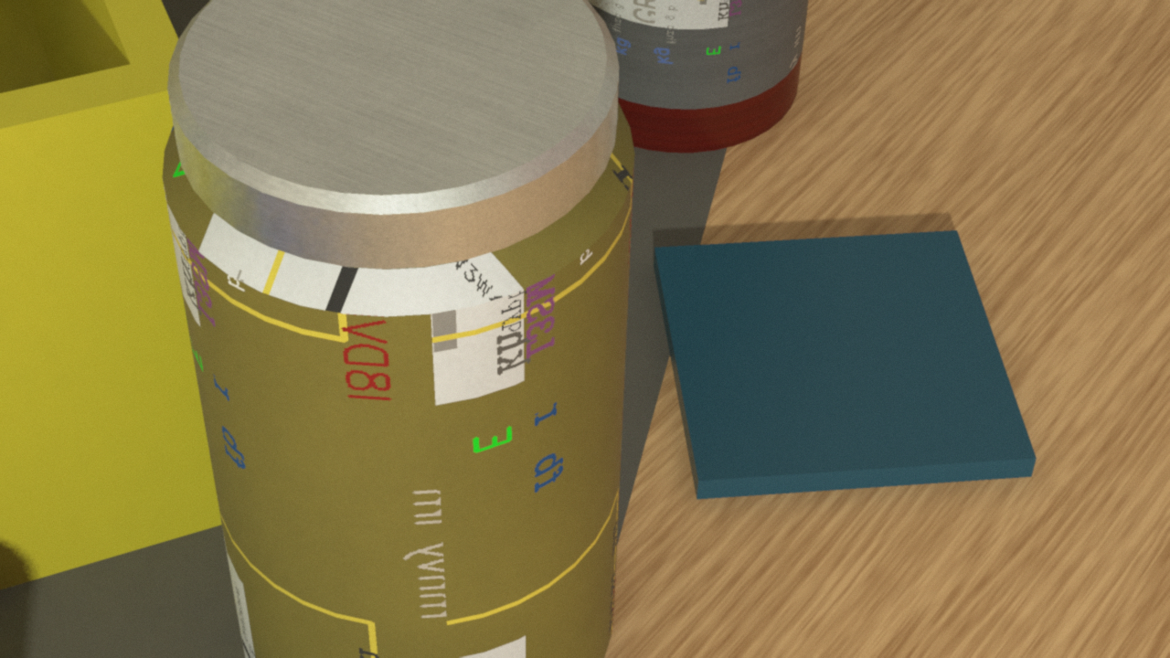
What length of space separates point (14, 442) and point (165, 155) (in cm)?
9.9

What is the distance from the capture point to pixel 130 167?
369 mm

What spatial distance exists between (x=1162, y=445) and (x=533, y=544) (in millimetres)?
180

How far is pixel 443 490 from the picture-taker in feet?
1.106

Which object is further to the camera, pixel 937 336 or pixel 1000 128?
pixel 1000 128

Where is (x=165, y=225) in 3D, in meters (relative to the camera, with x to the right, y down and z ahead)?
(-0.079, -0.020, 0.381)

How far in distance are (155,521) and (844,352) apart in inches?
6.45

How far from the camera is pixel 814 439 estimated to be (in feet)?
1.498

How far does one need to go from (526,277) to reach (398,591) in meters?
0.073

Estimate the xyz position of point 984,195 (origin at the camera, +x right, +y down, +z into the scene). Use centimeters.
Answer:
(10.5, -3.5, 52.8)

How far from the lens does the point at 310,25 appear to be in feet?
1.069

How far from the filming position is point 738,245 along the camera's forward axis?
50.3 centimetres

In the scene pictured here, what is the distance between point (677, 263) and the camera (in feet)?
1.632

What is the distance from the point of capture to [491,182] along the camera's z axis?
0.300 meters

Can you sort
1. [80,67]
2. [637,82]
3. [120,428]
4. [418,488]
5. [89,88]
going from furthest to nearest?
1. [637,82]
2. [80,67]
3. [120,428]
4. [89,88]
5. [418,488]

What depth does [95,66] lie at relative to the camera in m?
0.430

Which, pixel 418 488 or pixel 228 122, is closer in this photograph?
pixel 228 122
